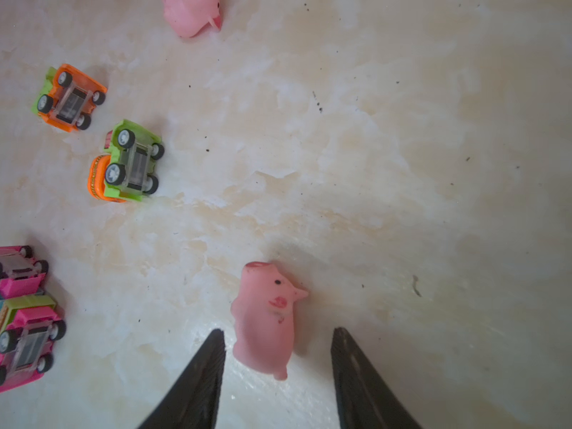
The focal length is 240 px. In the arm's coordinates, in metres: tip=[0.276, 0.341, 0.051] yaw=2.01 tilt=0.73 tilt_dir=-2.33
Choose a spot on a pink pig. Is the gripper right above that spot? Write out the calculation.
Pink pig: pixel (265, 319)
Going straight down, the gripper lands at: (284, 330)
Error right in the image ~ -0.008 m
Error up in the image ~ 0.005 m
Image right, in the arm's axes = (cos(yaw), sin(yaw)) = (cos(2.01), sin(2.01)) = (-0.425, 0.905)
Image up, in the arm's axes = (-sin(yaw), cos(yaw)) = (-0.905, -0.425)
Move = error right * image right + error up * image up = -0.008 * (-0.425, 0.905) + 0.005 * (-0.905, -0.425) = (-0.001, -0.009) m
Goal = tip + move = (0.276, 0.341) + (-0.001, -0.009) = (0.275, 0.332) m
Length of the move = sqrt((-0.001)**2 + (-0.009)**2) = 0.009 m
Lined up (within 0.02 m)? 0.009 < 0.02, so yes
